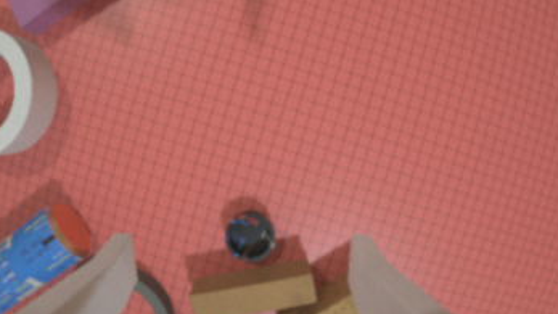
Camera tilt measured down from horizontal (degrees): 86
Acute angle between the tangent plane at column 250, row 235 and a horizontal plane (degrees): 0
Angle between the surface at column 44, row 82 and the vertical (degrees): 0
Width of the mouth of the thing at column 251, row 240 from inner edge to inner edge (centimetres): 3.4
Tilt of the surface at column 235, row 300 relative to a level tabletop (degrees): 0
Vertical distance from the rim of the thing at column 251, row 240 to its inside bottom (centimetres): 1.6
